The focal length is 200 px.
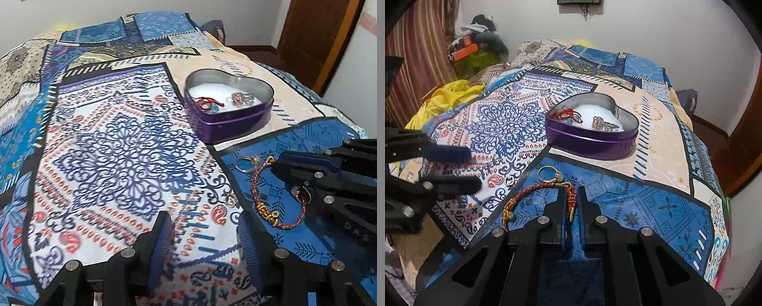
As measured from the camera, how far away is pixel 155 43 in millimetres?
572

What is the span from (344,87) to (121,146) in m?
1.232

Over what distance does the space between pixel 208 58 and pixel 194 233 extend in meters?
0.299

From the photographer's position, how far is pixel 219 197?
0.149m

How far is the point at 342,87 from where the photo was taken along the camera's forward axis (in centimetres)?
84.3

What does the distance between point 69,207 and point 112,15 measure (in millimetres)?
1432

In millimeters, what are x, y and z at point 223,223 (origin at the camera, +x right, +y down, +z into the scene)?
(25, 52, 135)

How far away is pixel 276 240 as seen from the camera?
0.124 meters

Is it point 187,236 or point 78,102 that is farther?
point 78,102

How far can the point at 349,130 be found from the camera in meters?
0.199

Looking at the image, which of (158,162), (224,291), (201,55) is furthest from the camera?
(201,55)

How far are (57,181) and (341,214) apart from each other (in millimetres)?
209

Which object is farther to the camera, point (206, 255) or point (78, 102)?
point (78, 102)

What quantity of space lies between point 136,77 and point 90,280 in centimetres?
26.2

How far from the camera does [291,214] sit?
0.450 ft

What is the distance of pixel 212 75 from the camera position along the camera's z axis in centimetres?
23.2

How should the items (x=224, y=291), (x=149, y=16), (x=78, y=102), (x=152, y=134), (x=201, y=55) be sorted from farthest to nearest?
(x=149, y=16) > (x=201, y=55) > (x=78, y=102) > (x=152, y=134) > (x=224, y=291)

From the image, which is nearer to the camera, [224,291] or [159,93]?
[224,291]

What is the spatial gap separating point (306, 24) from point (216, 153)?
2025mm

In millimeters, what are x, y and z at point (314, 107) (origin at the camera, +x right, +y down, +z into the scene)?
(175, -69, 228)

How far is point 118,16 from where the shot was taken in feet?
3.496

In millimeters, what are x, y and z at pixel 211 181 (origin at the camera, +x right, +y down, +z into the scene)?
(19, 24, 160)

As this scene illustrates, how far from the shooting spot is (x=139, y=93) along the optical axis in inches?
9.78
